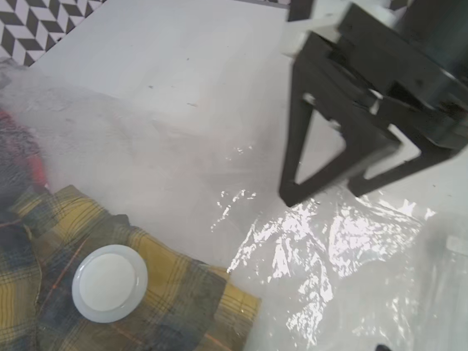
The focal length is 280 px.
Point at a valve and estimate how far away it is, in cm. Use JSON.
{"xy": [110, 282], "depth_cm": 22.6}
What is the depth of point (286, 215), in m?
0.257
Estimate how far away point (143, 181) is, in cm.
29.8
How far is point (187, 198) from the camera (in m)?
0.281
